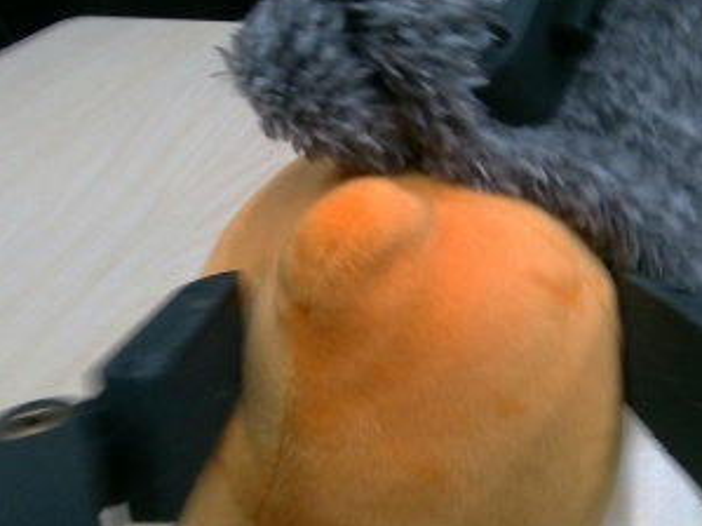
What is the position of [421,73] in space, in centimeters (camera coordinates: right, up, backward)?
(1.1, 2.9, -7.8)

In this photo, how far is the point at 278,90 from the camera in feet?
0.267

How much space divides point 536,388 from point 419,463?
0.78 inches

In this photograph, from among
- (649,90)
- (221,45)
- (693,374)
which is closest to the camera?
(693,374)

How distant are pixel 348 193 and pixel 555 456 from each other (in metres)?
0.049

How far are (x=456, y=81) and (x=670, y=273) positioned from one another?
54 mm

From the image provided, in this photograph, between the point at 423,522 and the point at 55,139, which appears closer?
the point at 423,522

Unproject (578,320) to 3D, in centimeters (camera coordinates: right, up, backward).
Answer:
(3.5, -0.9, -7.5)

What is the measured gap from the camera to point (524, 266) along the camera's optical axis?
73 mm

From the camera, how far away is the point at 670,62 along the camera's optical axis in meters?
0.107

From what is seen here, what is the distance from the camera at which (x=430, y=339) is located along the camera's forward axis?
0.071 metres

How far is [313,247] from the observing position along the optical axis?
0.070m

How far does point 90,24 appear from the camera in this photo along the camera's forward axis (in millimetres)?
543

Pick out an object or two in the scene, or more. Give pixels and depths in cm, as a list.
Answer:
- orange plush toy (426, 383): 7.1 cm

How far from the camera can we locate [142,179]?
320 mm

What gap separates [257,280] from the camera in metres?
0.087

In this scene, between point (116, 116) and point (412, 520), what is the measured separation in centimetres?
39.0

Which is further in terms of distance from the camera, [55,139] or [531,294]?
[55,139]
